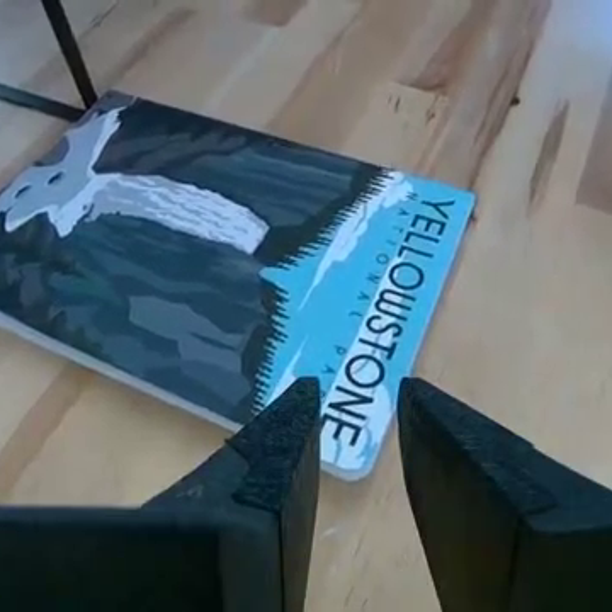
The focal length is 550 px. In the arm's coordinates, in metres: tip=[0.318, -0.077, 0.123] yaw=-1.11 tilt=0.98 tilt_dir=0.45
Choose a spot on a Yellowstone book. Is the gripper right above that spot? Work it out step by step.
Yellowstone book: at (199, 264)
Going straight down, the gripper lands at: (320, 548)
Error right in the image: about -0.052 m
Error up in the image: about 0.112 m
Image right, in the arm's axes = (cos(yaw), sin(yaw)) = (cos(-1.11), sin(-1.11)) = (0.445, -0.896)
Image up, in the arm's axes = (-sin(yaw), cos(yaw)) = (0.896, 0.445)
Move = error right * image right + error up * image up = -0.052 * (0.445, -0.896) + 0.112 * (0.896, 0.445) = (0.077, 0.096) m
Target = tip + move = (0.318, -0.077) + (0.077, 0.096) = (0.395, 0.019) m
Length of the move = sqrt(0.077^2 + 0.096^2) = 0.123 m
Lined up (within 0.02 m)? 0.123 >= 0.02, so no
